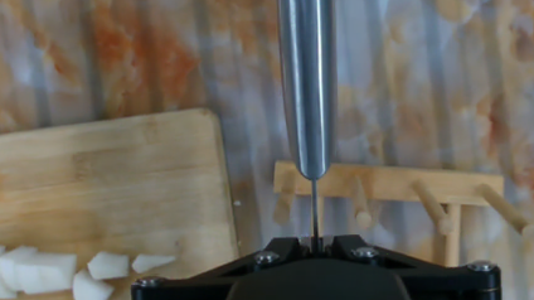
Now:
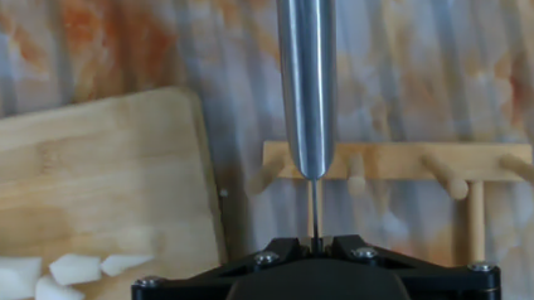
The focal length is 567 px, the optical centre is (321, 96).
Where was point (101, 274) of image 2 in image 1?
[129, 271]
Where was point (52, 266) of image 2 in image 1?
[89, 262]
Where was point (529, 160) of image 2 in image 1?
[500, 190]
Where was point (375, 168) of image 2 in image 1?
[371, 189]
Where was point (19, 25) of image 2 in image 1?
[54, 42]
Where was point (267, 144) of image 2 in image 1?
[278, 164]
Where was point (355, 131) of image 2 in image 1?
[354, 155]
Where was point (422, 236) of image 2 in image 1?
[407, 247]
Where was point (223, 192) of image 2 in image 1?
[237, 202]
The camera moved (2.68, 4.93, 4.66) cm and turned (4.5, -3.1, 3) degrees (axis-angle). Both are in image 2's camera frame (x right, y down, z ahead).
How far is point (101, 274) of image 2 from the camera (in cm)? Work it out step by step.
Same point in image 1: (129, 271)
Lens distortion: small
With the camera's turn undone = (129, 271) rotated by (-4.5, 3.1, -3) degrees = (168, 327)
Parallax in x = 168 - 101 = 67 px
Pixels from centre = 168 - 321 = -153 px
Depth = (focal length × move right - pixels from centre × move ahead) / parallax = (567 × 2.68 - (-153) × 4.66) / 67 = (1519.56 - (-712.98)) / 67 = 2232.54 / 67 = 33.3 cm
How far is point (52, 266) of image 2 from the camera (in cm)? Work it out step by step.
Same point in image 1: (89, 262)
Lens distortion: small
With the camera's turn undone = (89, 262) rotated by (-4.5, 3.1, -3) degrees = (128, 319)
Parallax in x = 128 - 52 = 76 px
Pixels from centre = 128 - 321 = -193 px
Depth = (focal length × move right - pixels from centre × move ahead) / parallax = (567 × 2.68 - (-193) × 4.66) / 76 = (1519.56 - (-899.38)) / 76 = 2418.94 / 76 = 31.8 cm
